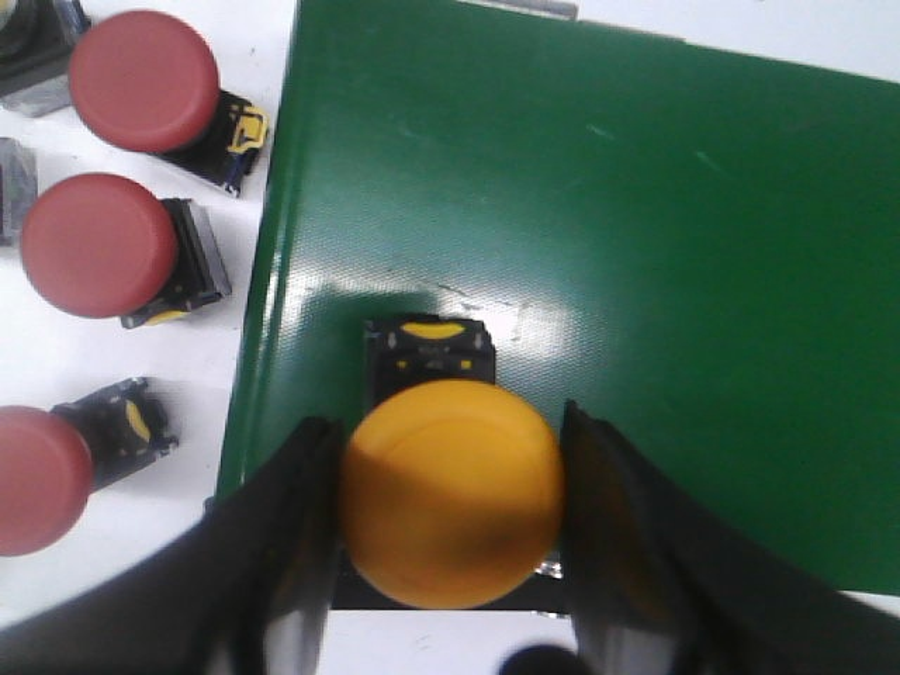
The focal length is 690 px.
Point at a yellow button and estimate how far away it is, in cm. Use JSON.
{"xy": [452, 471], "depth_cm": 11.5}
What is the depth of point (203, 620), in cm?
6.1
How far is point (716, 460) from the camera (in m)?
0.198
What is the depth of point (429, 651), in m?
0.260
